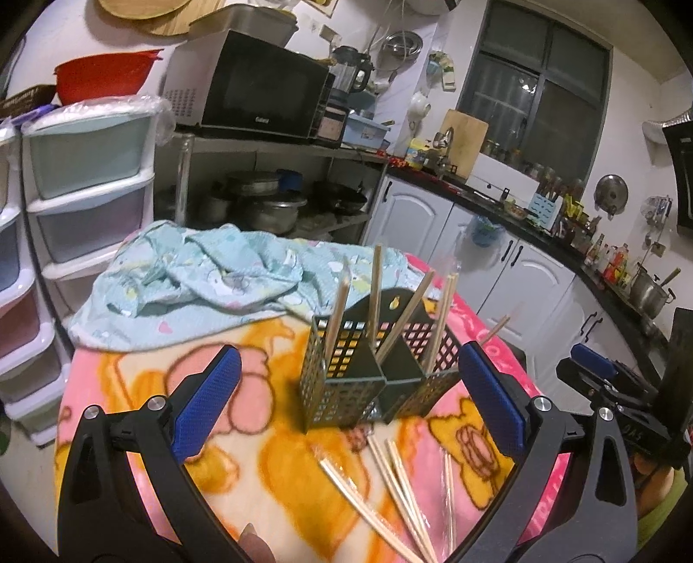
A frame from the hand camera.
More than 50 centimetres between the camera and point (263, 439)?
No.

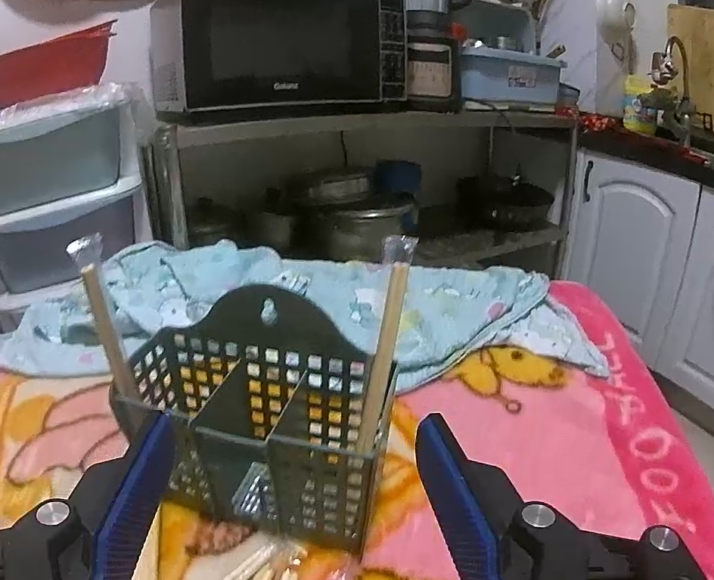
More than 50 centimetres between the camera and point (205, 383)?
No.

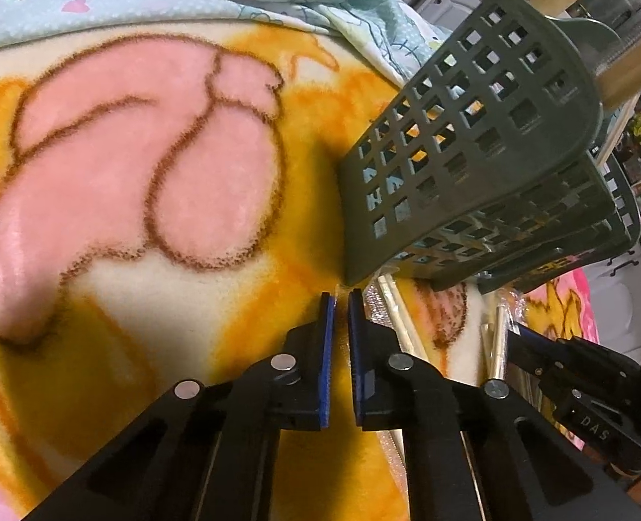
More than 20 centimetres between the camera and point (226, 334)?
No.

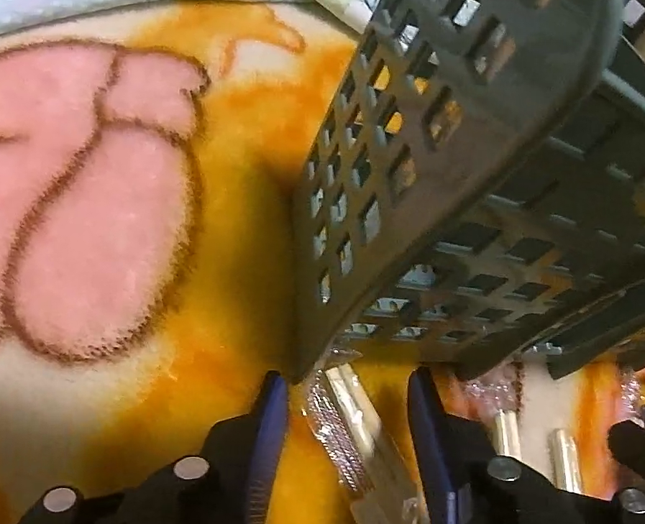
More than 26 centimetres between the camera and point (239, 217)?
No.

